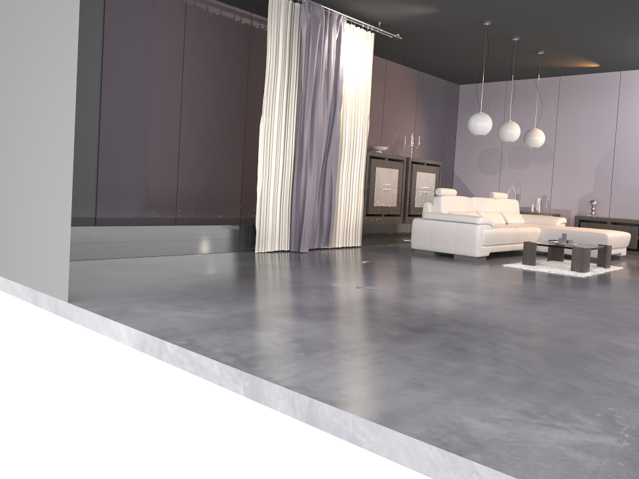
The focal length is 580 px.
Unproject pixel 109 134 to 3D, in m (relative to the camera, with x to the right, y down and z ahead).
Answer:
(-2.27, -1.14, 6.26)

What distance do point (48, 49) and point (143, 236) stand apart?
2315 millimetres

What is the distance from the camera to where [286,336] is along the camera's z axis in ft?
9.66

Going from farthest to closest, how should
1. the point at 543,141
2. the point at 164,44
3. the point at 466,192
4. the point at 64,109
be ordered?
the point at 466,192, the point at 543,141, the point at 164,44, the point at 64,109

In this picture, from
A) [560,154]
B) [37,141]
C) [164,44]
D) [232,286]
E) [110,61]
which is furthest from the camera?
[560,154]

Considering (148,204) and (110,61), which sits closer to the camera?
(110,61)

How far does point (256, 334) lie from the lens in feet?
9.68

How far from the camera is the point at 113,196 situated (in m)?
6.37

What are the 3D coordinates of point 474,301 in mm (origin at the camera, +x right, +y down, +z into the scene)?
(1130, 449, 4252)

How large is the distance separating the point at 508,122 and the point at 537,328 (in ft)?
16.8

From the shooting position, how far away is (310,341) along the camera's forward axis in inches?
114

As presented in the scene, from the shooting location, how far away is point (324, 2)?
22.6 feet

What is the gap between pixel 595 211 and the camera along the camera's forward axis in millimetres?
9865

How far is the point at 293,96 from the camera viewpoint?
6605 mm

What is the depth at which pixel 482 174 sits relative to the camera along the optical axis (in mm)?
11259

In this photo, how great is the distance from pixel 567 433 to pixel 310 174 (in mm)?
5066

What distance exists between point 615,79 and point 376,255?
5.78 meters

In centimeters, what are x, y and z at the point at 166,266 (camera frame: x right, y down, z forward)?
(-133, 23, 508)

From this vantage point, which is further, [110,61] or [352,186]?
[352,186]

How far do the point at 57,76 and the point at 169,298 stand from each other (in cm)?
152

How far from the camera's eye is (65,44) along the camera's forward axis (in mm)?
3408

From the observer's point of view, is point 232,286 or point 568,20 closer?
point 232,286

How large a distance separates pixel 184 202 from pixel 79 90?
175cm
